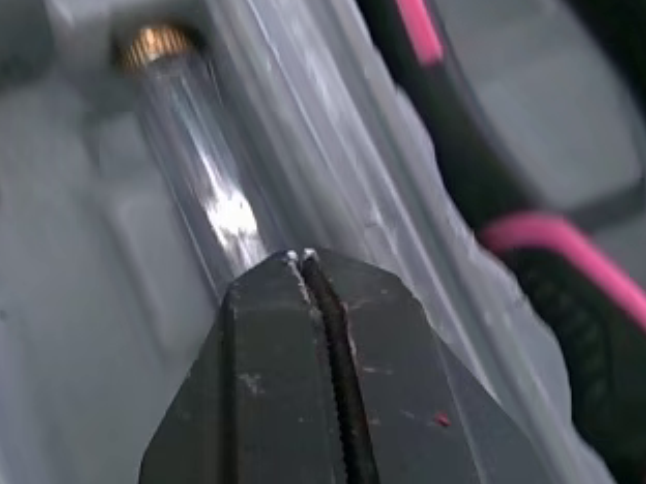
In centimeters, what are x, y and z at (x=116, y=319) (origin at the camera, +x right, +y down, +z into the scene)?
(-3.1, 1.2, 11.9)

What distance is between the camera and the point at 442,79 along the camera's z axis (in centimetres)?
13.0

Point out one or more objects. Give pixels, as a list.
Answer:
- clear tube [201, 168]

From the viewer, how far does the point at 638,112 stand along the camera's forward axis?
14.0 centimetres

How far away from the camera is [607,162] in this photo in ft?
0.441

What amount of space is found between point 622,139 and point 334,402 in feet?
0.295

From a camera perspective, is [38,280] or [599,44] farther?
[599,44]

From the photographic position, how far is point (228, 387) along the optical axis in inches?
2.64

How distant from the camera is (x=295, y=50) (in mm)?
126

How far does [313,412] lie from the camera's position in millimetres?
65

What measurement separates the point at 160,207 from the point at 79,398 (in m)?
0.031

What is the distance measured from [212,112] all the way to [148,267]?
0.089 feet

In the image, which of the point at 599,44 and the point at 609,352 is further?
the point at 599,44

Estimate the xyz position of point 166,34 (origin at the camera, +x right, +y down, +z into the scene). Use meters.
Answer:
(-0.026, -0.034, 0.129)

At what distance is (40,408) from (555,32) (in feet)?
0.348

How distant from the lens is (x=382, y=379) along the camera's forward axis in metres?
0.069

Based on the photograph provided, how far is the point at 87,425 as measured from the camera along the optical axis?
0.371 feet

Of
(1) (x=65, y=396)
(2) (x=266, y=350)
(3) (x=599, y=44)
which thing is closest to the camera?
(2) (x=266, y=350)
